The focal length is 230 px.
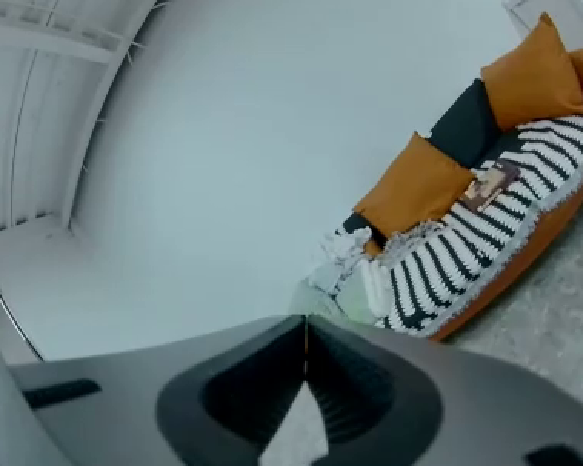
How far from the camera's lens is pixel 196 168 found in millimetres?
1356

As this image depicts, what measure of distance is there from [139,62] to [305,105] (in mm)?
1237

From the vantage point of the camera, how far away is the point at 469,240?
0.64 meters

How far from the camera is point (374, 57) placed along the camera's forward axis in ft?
2.88

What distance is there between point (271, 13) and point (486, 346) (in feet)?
5.94

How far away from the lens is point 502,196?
0.58 meters

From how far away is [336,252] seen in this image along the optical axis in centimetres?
112.1

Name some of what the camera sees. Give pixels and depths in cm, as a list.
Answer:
- book (491,182): 62.8 cm

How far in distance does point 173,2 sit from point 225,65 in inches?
26.27

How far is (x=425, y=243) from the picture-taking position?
0.82 metres

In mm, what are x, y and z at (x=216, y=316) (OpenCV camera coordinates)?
(-605, 676, 1825)

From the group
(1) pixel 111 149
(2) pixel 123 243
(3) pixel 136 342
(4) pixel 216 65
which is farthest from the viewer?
(3) pixel 136 342

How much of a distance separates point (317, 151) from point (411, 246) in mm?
653

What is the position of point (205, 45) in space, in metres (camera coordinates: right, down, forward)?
(-0.527, -1.061, 1.039)

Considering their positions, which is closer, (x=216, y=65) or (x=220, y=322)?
(x=216, y=65)

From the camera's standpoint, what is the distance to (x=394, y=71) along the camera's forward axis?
882mm

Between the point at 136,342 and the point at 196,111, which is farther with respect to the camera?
the point at 136,342

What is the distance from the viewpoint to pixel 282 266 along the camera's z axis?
1.47 meters
